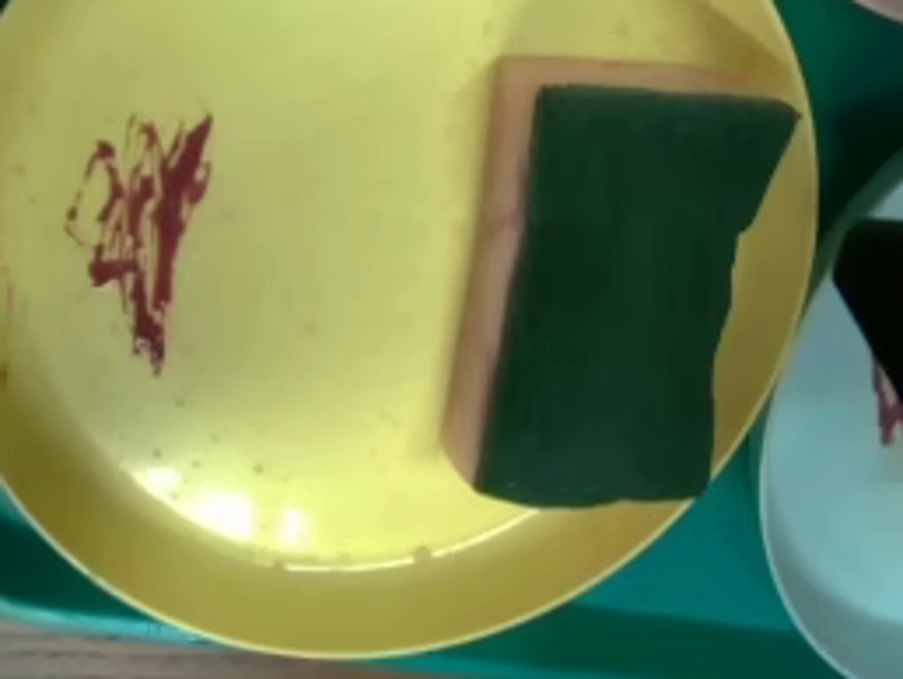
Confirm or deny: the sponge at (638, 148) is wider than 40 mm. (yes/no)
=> yes
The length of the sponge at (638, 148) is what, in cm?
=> close to 9.6 cm
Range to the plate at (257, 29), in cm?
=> It's roughly 23.3 cm from the lens.
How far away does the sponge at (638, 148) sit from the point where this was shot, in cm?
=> Around 22.1 cm.
